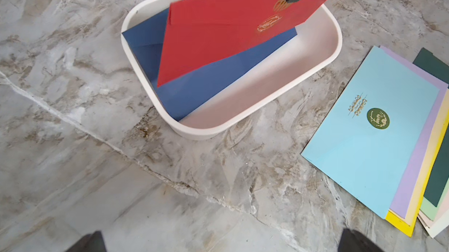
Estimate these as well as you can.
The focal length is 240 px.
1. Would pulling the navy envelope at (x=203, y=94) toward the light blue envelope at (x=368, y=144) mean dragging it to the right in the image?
yes
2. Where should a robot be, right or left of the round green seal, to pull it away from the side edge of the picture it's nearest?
left
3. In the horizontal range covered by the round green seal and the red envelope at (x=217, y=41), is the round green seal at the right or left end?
right
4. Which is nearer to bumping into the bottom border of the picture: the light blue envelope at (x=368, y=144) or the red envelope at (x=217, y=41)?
the light blue envelope
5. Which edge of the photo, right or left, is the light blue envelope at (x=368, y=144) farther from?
left
